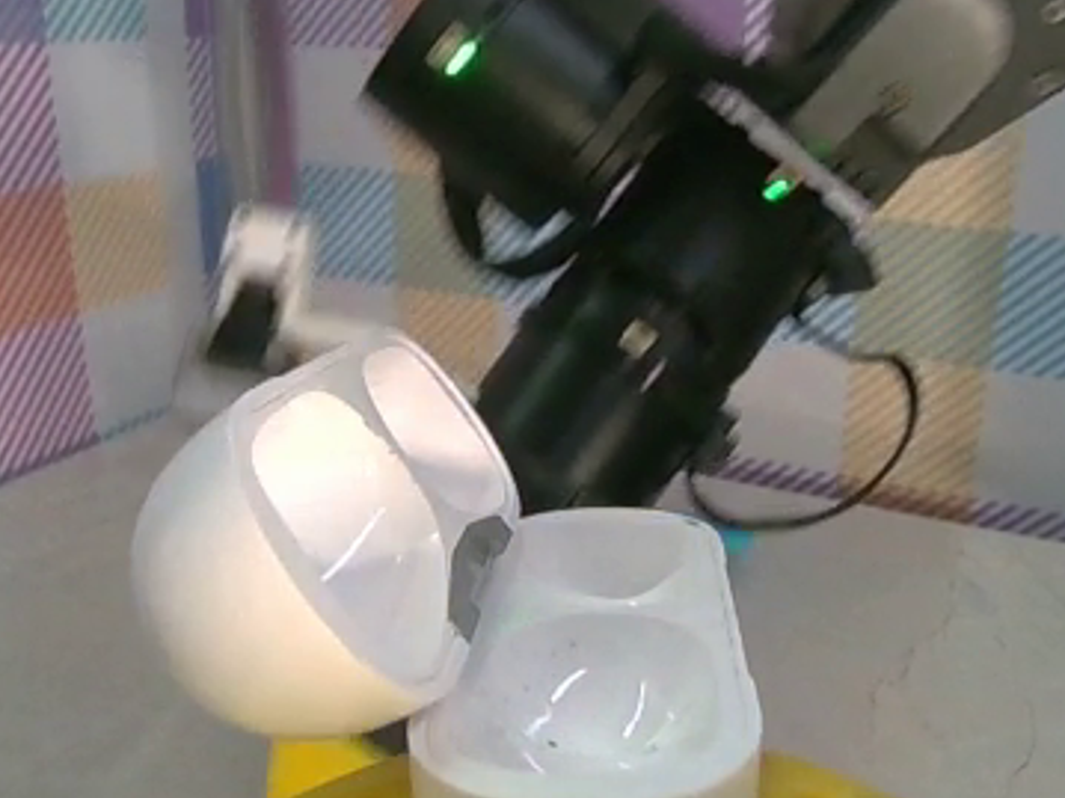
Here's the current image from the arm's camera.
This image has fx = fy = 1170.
The lid located at column 318, row 544 — how wide is it in reality? About 2.1 centimeters across.
For this image, determine the depth of the lid located at column 318, row 544. It's roughly 6.4 centimeters from the lens.
